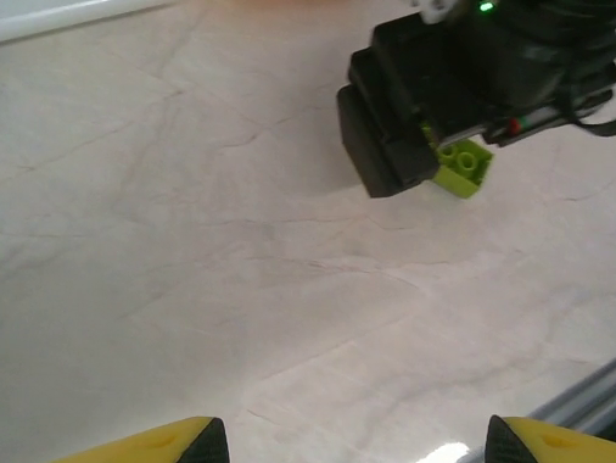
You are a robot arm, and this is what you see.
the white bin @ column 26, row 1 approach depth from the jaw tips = 22 centimeters
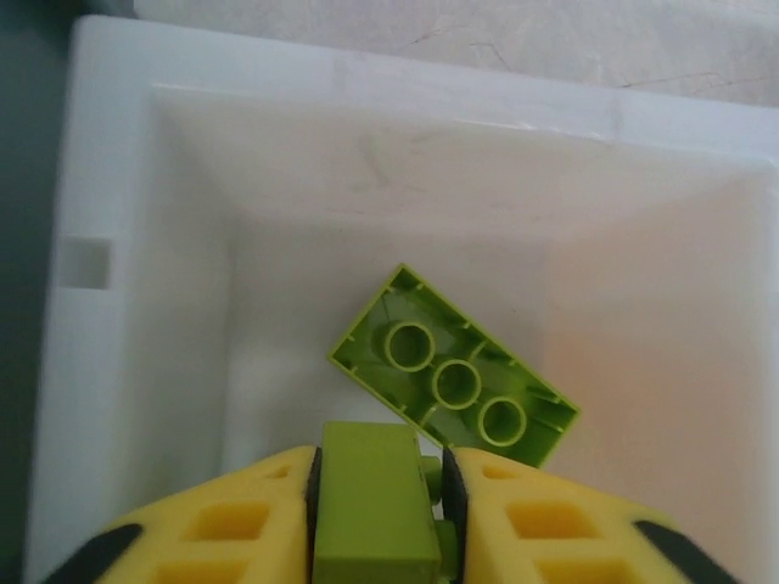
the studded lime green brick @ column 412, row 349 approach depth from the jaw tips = 4 centimeters
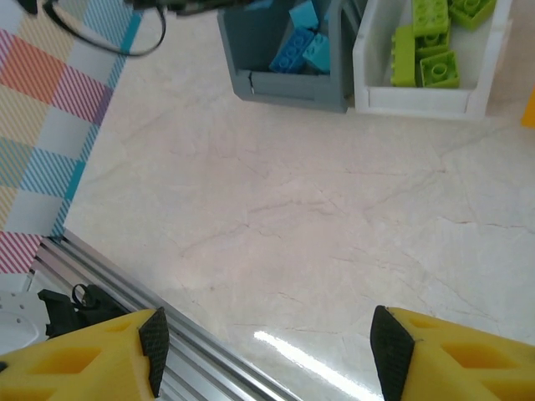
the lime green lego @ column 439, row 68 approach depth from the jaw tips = 29 centimeters
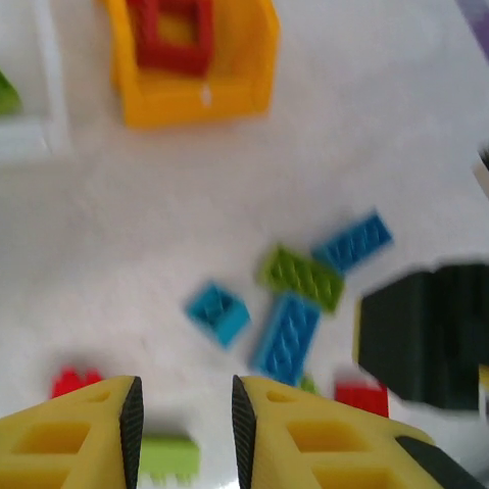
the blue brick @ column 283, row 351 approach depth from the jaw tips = 16 centimeters
